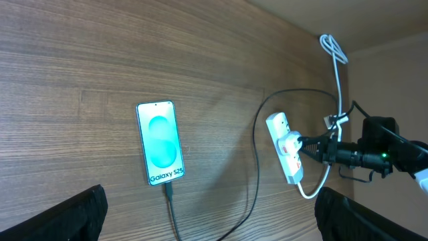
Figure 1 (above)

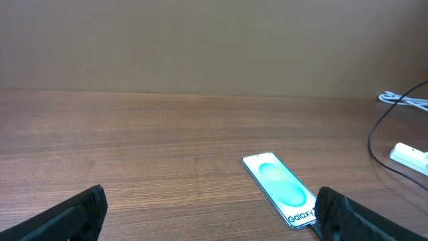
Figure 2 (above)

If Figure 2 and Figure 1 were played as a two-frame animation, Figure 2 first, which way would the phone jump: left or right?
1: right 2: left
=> 2
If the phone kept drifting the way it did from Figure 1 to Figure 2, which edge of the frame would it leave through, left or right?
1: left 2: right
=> 2
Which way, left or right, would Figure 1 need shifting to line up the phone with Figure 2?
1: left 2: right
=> 2
